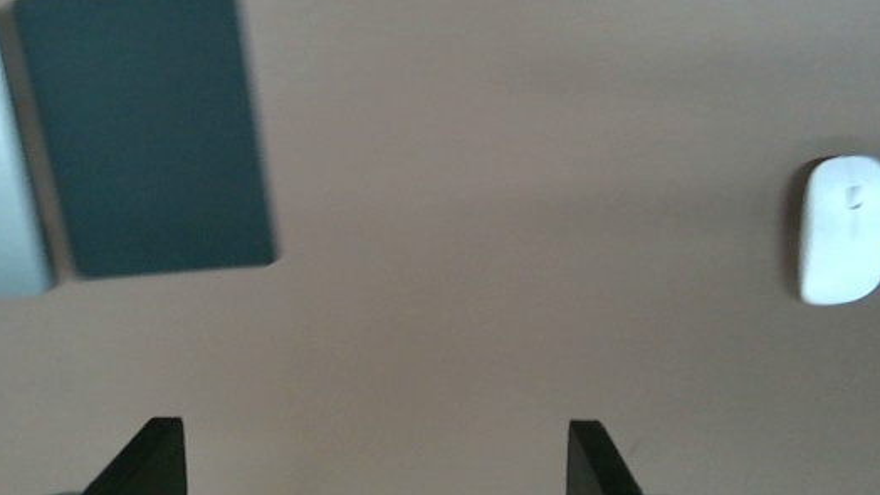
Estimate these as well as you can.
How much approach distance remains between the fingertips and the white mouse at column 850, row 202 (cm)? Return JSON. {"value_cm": 29.2}
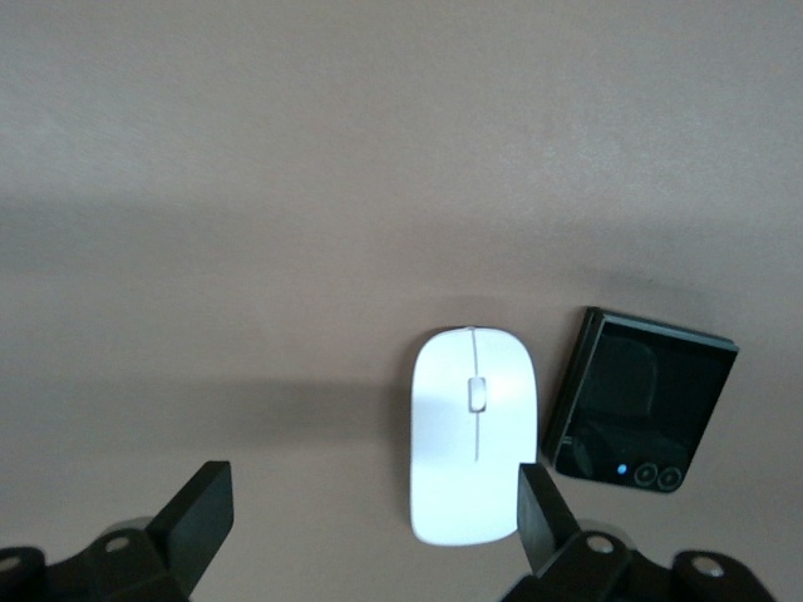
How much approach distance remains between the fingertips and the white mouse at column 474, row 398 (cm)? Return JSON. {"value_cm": 4.5}
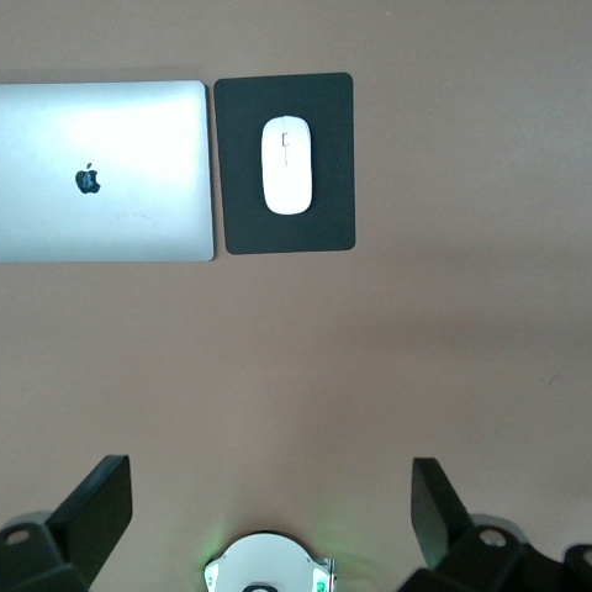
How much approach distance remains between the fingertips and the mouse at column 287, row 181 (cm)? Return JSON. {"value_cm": 41.5}
